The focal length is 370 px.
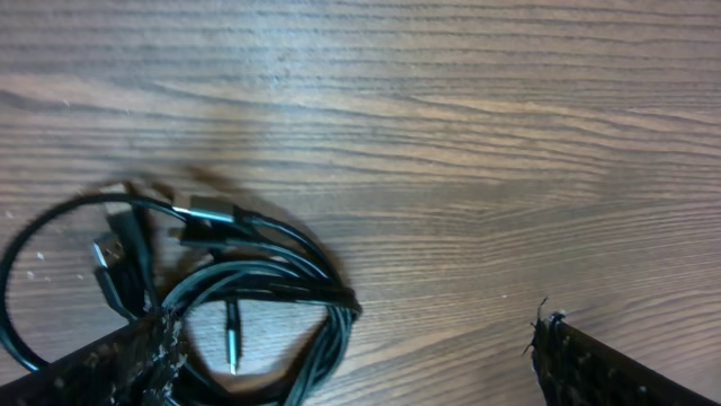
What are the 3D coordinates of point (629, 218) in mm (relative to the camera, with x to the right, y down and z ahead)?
(222, 12, 301)

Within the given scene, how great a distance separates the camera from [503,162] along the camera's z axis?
24.9cm

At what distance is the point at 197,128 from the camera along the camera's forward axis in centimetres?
18.6

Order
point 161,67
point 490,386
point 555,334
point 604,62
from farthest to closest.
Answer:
1. point 490,386
2. point 604,62
3. point 161,67
4. point 555,334

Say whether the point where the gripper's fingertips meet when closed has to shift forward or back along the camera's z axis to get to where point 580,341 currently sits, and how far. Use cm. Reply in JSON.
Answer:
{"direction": "back", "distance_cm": 1.7}

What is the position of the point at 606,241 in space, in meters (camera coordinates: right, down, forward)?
(0.202, 0.031, 0.299)

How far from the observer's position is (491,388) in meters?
0.30

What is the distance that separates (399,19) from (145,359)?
0.20m

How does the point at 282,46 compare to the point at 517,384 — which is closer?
the point at 282,46

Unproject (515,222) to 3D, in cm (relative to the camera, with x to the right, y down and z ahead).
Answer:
(11.1, 1.4, 26.4)

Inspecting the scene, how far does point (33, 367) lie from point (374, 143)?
0.21m

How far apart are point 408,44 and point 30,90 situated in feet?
0.61

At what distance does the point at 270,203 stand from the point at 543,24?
207 mm

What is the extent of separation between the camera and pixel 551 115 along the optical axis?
253mm

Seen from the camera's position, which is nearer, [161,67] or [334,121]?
[161,67]

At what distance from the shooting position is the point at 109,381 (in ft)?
0.23

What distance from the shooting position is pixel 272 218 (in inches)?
8.20

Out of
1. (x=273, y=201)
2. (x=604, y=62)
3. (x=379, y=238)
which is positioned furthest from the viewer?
(x=604, y=62)

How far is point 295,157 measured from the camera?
0.672 feet

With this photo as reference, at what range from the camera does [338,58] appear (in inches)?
7.87

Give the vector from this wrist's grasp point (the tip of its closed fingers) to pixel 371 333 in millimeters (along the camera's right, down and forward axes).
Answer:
(7, 54, 152)

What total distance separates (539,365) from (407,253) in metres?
0.15

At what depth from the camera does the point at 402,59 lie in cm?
21.1

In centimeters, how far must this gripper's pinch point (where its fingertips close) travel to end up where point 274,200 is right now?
12.7

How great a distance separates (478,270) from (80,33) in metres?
0.26

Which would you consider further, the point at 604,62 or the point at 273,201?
the point at 604,62

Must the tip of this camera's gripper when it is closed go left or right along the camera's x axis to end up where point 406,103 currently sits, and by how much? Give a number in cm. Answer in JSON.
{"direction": "right", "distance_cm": 2.7}
